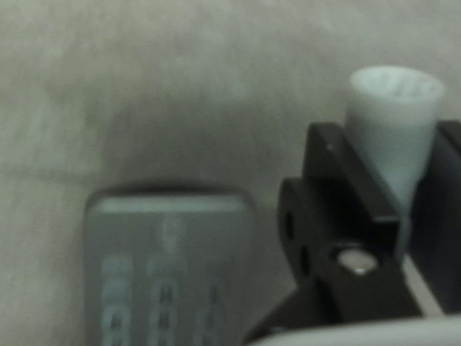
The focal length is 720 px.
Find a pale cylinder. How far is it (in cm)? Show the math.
Pixel: (394, 99)
Endpoints: (344, 128), (429, 149)
Span in the image = sqrt((429 - 344)^2 + (149 - 128)^2) = 88 px
Actual span: about 1.8 cm
Depth = focal length * actual span / span in the image = 720 * 1.8 / 88 = 14.7 cm
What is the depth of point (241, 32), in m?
0.19
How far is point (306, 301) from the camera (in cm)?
11.5
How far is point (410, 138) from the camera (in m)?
0.14
